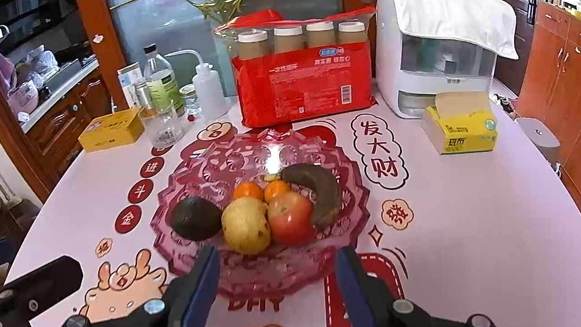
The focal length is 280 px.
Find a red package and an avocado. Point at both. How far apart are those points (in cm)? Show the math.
Red package: at (308, 83), depth ≈ 51.8 cm
Avocado: at (194, 216), depth ≈ 32.1 cm
Offset across the image ≈ 28.2 cm
Depth offset = 51.8 - 32.1 = 19.7 cm
Total distance = sqrt(offset across the image^2 + depth offset^2) = sqrt(28.2^2 + 19.7^2) = 34.4 cm
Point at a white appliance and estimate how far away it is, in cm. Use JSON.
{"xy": [441, 32], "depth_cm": 37.1}
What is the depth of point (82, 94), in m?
1.378
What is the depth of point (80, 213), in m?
0.459
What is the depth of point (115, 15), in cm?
56.1
